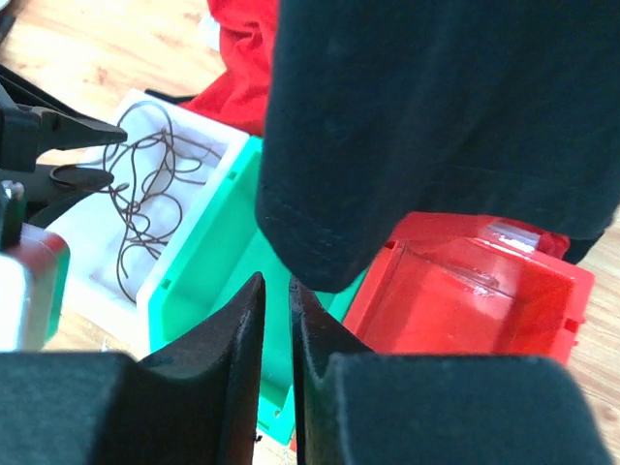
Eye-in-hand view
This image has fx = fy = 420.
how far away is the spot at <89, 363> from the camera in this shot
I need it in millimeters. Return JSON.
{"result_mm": 32}
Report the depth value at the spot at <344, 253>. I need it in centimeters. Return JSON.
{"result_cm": 9.3}
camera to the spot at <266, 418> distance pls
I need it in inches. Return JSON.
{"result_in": 11.1}
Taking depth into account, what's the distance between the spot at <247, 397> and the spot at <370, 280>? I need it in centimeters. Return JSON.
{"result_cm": 17.5}
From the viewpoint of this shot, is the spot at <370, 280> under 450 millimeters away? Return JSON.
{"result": true}
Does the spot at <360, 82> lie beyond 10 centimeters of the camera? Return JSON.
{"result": false}
